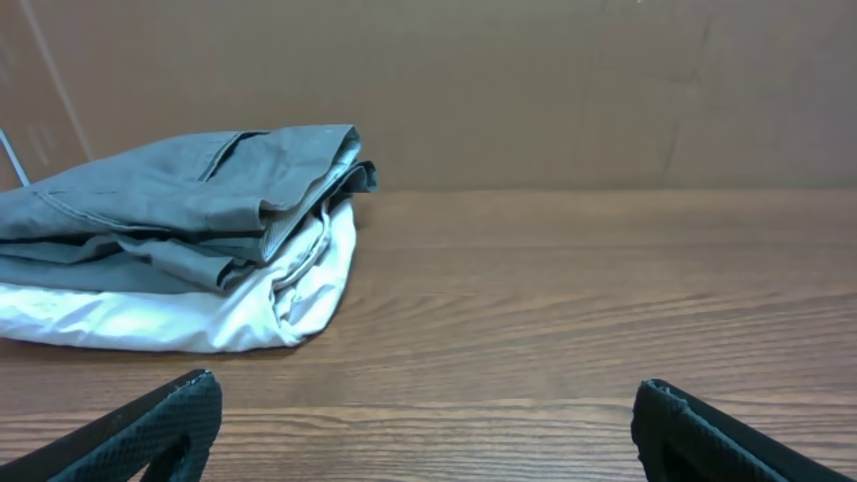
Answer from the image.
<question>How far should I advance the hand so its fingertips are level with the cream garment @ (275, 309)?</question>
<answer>211 millimetres</answer>
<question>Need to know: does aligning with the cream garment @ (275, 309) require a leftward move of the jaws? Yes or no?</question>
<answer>Yes</answer>
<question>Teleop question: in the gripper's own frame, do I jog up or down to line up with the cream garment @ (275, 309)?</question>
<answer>Down</answer>
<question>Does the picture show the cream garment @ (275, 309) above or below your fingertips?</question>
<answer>Above</answer>
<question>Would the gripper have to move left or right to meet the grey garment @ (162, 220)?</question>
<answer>Left</answer>
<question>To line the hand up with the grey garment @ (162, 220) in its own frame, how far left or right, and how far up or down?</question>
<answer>185 millimetres to the left, then 46 millimetres down</answer>
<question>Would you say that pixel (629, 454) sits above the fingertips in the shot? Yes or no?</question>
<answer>No</answer>
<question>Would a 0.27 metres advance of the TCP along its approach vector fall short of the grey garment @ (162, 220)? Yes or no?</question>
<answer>No</answer>
